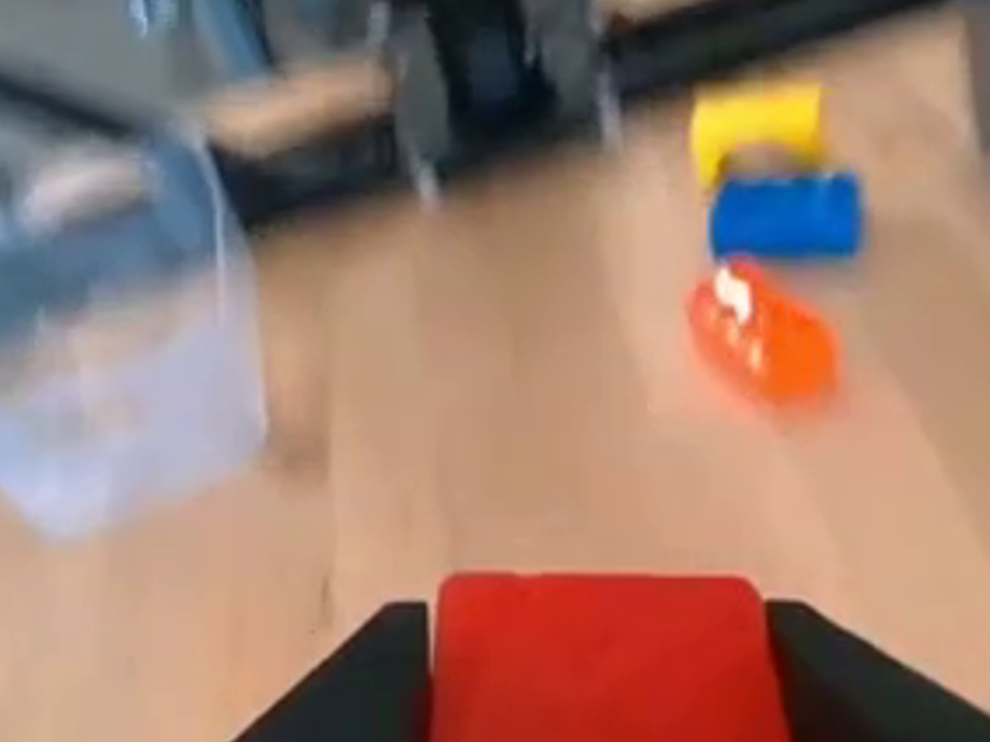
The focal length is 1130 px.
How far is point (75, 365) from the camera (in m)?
0.615
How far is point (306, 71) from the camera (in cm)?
77.3
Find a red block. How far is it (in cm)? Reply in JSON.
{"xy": [610, 736], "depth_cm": 9.0}
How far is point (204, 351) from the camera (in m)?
0.478
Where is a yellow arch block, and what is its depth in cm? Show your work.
Pixel: (750, 117)
Edges: (690, 143), (821, 121)
Apparent size = sqrt((821 - 690)^2 + (143 - 121)^2) = 133 px
Real size: about 6.2 cm
Distance from the camera = focal length * real size / apparent size = 1130 * 6.2 / 133 = 52.7 cm
